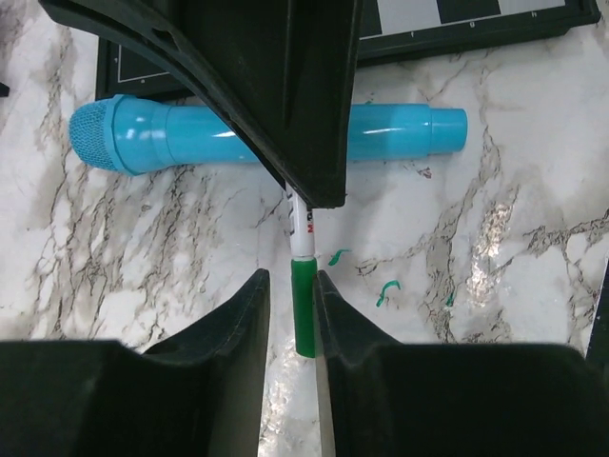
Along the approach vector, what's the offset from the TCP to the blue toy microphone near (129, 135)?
Still 10.0 centimeters.

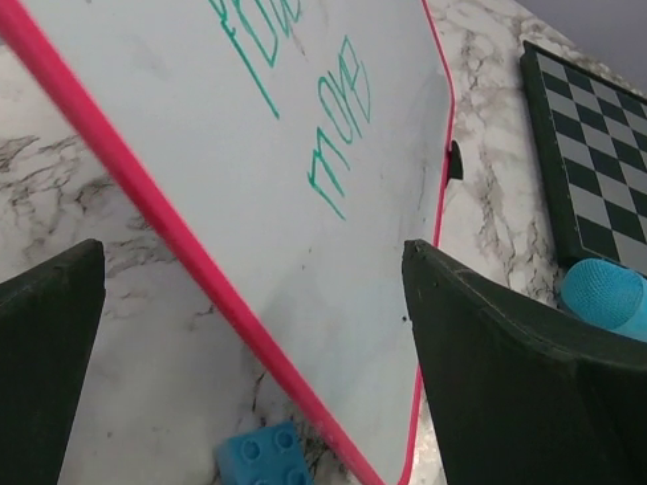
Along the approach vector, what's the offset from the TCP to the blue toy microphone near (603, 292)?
Still 8.7 centimeters.

